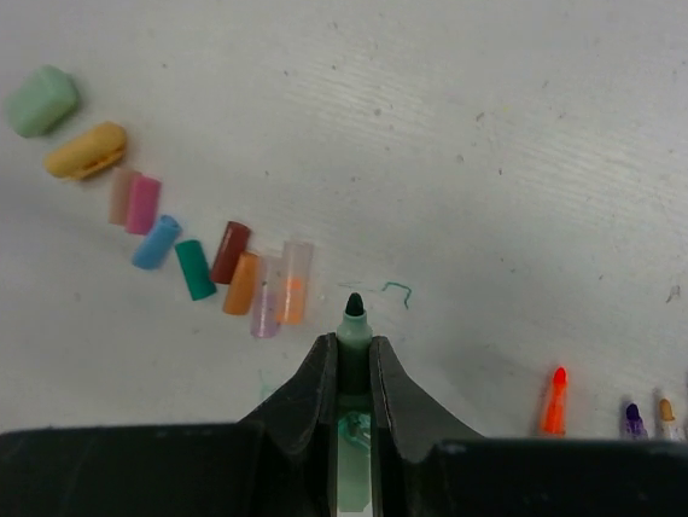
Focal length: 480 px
Prompt: please estimate depth for the green pen located at (351, 324)
Round it. Answer in a sentence.
Response: The picture puts the green pen located at (351, 324) at a depth of 5 inches.

Prompt: please estimate depth for the pen caps located at (229, 267)
Round it. Answer in a sentence.
Response: The picture puts the pen caps located at (229, 267) at a depth of 9 inches.

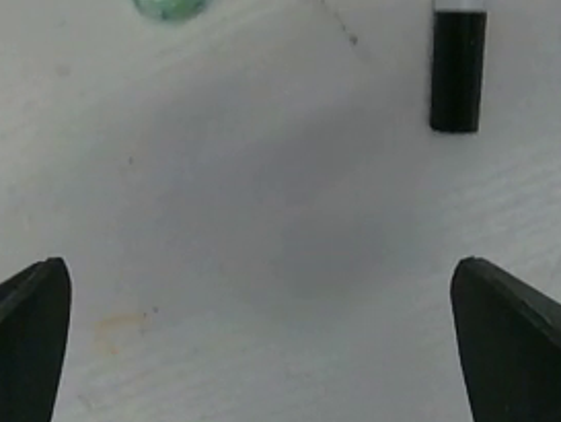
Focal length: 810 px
Prompt: please estimate depth for the spot at pixel (216, 182)
Round it. Answer in a sentence.
Response: The picture puts the spot at pixel (216, 182) at a depth of 8 inches.

Prompt: please estimate depth for the spot at pixel (268, 71)
Round it. Answer in a sentence.
Response: The picture puts the spot at pixel (268, 71) at a depth of 8 inches.

